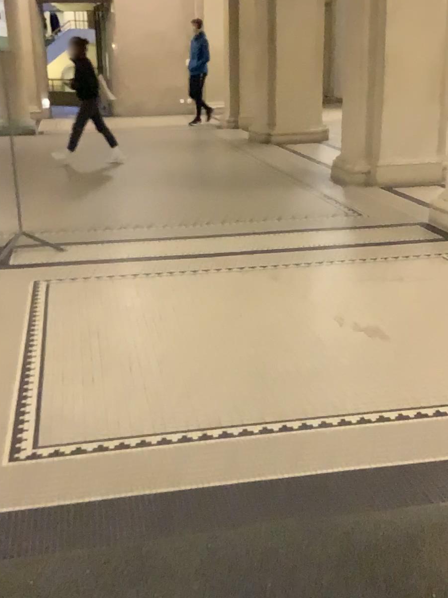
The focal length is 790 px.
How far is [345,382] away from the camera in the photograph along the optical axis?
3524mm

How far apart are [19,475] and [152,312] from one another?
1.85 m

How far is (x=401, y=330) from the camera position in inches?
161

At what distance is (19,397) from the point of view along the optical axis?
3.40 meters

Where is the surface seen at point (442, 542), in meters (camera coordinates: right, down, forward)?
(0.65, 0.72, 2.36)

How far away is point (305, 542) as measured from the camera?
7.89 ft

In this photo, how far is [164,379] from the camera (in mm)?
3592

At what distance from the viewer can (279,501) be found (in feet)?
8.62

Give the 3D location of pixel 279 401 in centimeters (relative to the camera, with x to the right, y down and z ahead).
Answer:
(23, 43, 335)

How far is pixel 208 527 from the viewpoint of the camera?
2.49m

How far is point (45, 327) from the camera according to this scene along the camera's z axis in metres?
4.28

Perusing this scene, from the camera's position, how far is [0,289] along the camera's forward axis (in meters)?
4.94

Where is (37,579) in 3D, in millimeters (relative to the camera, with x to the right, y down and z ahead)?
(-520, 784, 2235)
